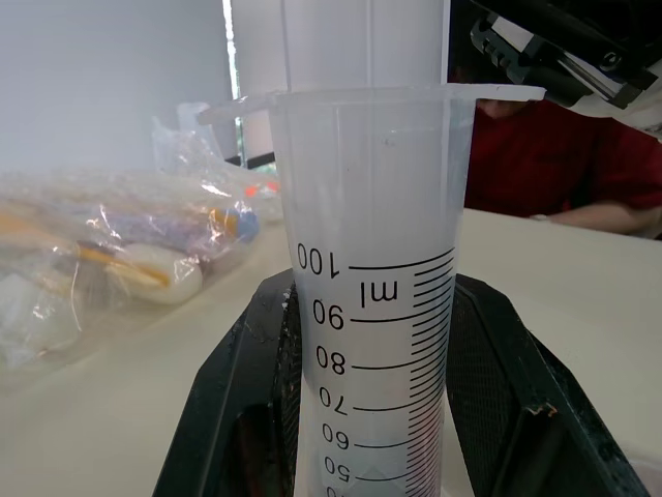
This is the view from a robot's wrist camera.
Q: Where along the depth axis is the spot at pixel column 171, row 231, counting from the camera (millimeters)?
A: ~374 mm.
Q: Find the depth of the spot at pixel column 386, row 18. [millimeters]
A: ~61 mm.
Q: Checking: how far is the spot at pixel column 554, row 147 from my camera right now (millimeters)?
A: ~810 mm.
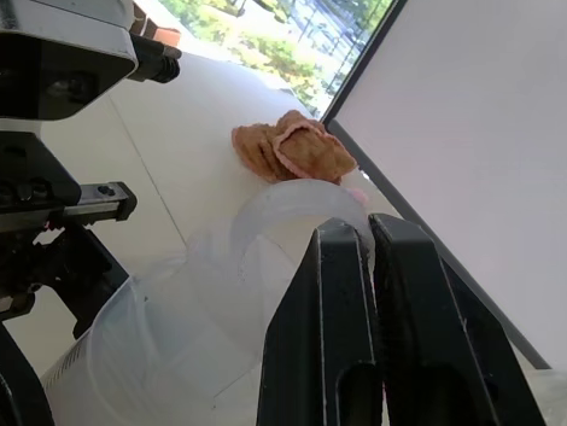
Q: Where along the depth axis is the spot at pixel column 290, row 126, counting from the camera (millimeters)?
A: ~574 mm.
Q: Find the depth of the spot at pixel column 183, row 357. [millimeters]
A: ~125 mm.
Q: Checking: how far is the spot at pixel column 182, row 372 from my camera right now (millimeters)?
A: ~125 mm.
